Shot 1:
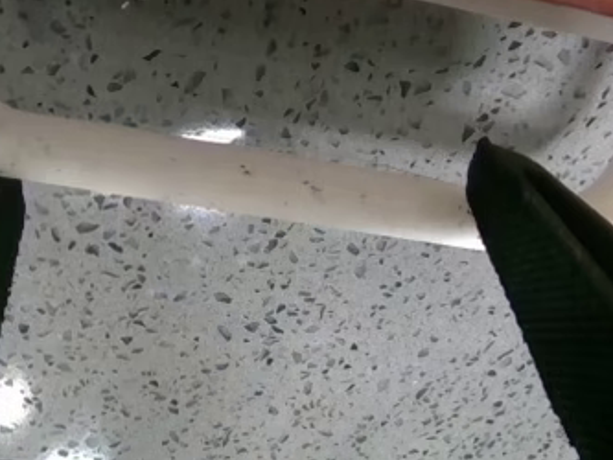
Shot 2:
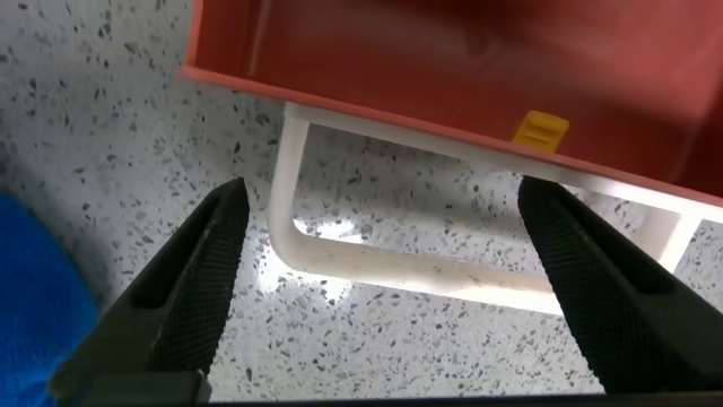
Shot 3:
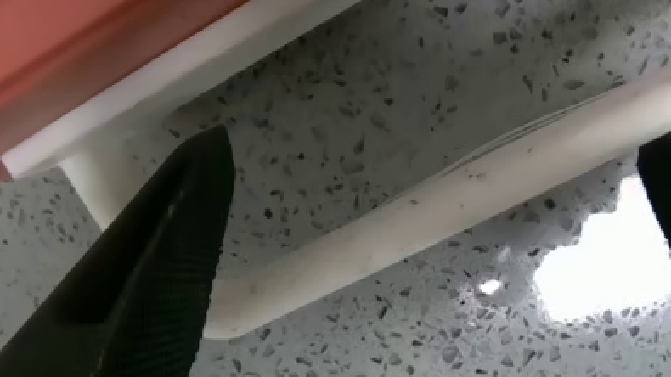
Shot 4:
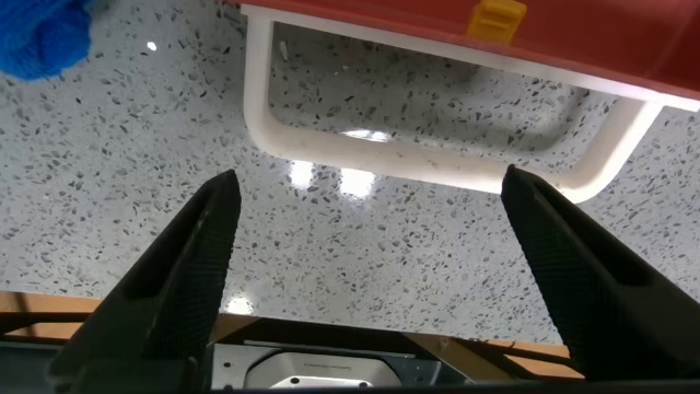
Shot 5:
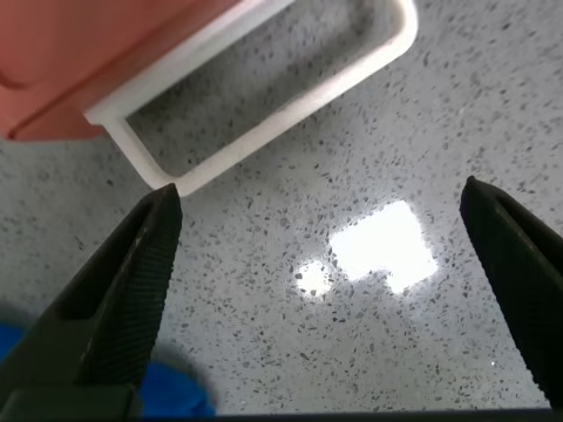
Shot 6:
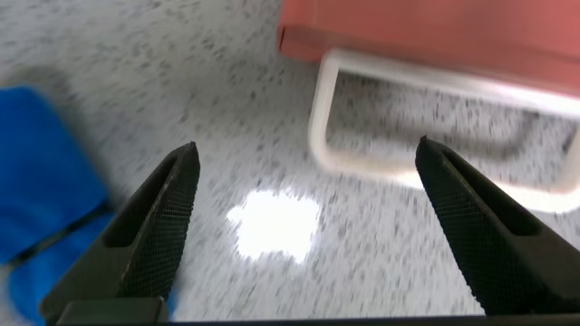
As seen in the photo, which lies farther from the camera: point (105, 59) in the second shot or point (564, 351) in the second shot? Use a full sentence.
Between point (105, 59) in the second shot and point (564, 351) in the second shot, the one lying at greater depth is point (564, 351) in the second shot.
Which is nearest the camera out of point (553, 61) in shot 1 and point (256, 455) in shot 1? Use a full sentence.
In the comparison between point (553, 61) in shot 1 and point (256, 455) in shot 1, the closer to the camera is point (553, 61) in shot 1.
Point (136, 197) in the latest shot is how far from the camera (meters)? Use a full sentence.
Point (136, 197) in the latest shot appears at a camera distance of 0.085 metres.
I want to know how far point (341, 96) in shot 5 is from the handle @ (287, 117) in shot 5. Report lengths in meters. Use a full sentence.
From point (341, 96) in shot 5 to the handle @ (287, 117) in shot 5 it is 0.058 metres.
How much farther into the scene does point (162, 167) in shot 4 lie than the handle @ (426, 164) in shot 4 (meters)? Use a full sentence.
The camera's distance to point (162, 167) in shot 4 is greater than its distance to the handle @ (426, 164) in shot 4 by 0.029 metres.
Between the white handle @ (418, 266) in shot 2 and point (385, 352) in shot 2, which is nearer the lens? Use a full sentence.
Between point (385, 352) in shot 2 and the white handle @ (418, 266) in shot 2, the one that comes first in depth is the white handle @ (418, 266) in shot 2.
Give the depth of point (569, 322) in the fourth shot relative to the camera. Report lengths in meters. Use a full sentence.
Looking through the camera, point (569, 322) in the fourth shot is about 0.088 metres away.
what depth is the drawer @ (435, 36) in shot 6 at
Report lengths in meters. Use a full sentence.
The camera depth at the drawer @ (435, 36) in shot 6 is 0.096 metres.
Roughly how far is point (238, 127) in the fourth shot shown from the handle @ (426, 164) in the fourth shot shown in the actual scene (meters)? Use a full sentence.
The straight-line distance between point (238, 127) in the fourth shot shown and the handle @ (426, 164) in the fourth shot shown is 0.084 metres.
